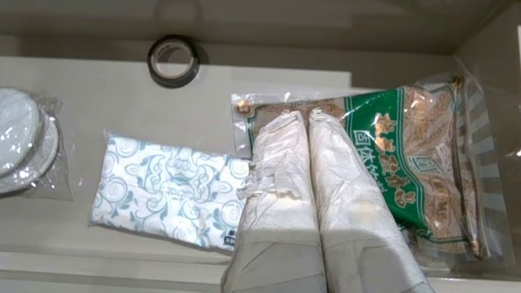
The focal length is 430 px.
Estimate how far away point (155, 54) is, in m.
0.529
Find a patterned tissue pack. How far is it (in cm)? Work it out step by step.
Location: (168, 192)
Edges: (160, 238), (181, 146)
Span in the image = sqrt((181 - 160)^2 + (238 - 146)^2) = 94 px
Real span: about 10.3 cm
Depth = focal length * real span / span in the image = 430 * 10.3 / 94 = 47.1 cm
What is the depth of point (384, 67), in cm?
53.4
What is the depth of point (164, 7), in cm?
45.9
